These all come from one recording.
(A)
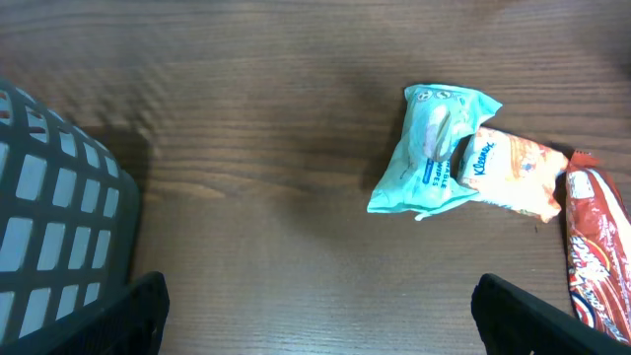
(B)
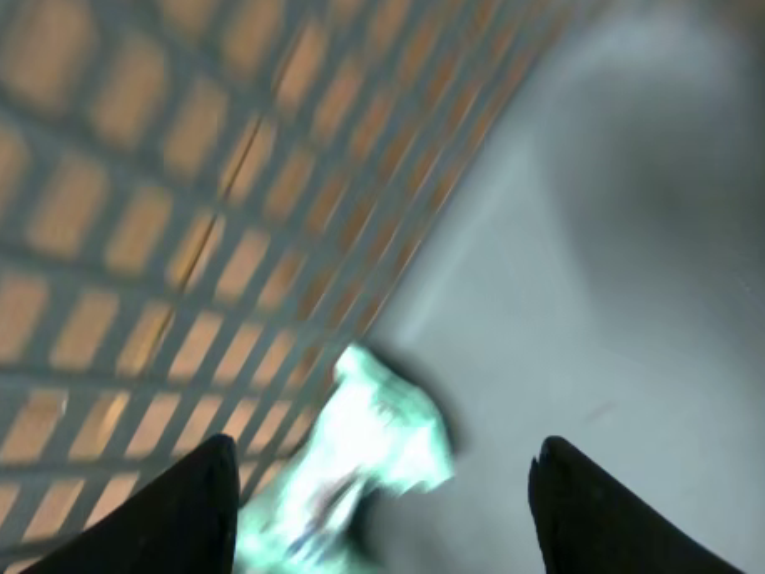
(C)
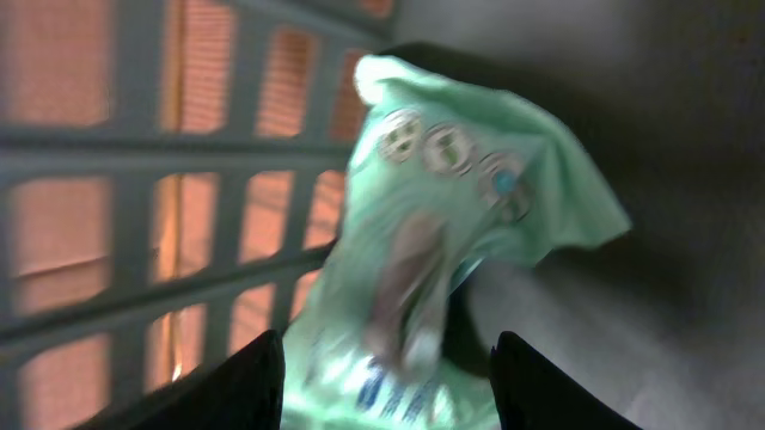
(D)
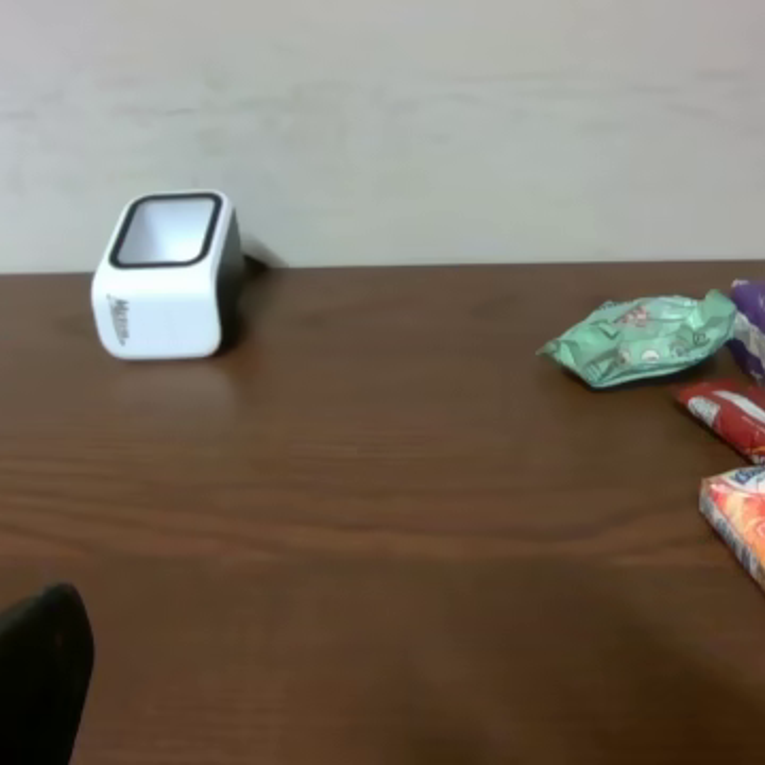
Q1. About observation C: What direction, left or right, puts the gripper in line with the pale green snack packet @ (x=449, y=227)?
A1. right

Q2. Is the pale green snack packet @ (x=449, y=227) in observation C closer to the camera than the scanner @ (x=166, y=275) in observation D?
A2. Yes

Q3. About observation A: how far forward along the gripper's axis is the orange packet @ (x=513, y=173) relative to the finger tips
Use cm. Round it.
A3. 14

